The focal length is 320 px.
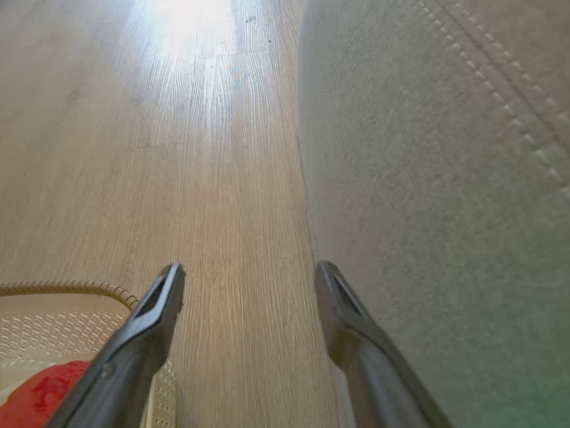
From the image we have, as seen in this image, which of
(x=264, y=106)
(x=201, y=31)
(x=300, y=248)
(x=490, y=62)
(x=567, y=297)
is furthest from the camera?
(x=201, y=31)

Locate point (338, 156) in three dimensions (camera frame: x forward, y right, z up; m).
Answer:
(0.216, 0.034, 0.037)

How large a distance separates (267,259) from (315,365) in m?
0.146

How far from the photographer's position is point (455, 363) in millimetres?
108

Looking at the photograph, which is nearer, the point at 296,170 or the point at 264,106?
the point at 296,170

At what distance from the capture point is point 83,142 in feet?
2.006

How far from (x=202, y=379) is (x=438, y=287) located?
0.330 m

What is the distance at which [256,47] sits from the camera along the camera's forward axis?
0.786 metres

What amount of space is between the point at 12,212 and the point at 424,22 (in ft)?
2.135

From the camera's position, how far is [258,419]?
34.2 centimetres

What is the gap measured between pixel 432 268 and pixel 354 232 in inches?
2.80

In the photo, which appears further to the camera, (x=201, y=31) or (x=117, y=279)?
(x=201, y=31)

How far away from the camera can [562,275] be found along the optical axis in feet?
0.271

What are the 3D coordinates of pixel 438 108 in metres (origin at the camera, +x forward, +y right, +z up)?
(0.126, 0.056, 0.038)

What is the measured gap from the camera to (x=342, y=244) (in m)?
0.208

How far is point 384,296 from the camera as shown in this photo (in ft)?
0.502

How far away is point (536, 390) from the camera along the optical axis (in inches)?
3.26

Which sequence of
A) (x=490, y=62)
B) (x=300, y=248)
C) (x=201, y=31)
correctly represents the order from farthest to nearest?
(x=201, y=31), (x=300, y=248), (x=490, y=62)

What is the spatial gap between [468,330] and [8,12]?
1.620 metres

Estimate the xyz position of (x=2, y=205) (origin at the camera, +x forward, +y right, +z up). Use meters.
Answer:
(0.521, -0.503, 0.015)

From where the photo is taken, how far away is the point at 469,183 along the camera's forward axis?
0.360ft

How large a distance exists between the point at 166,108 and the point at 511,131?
0.672m

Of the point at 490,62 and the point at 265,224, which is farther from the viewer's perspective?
the point at 265,224
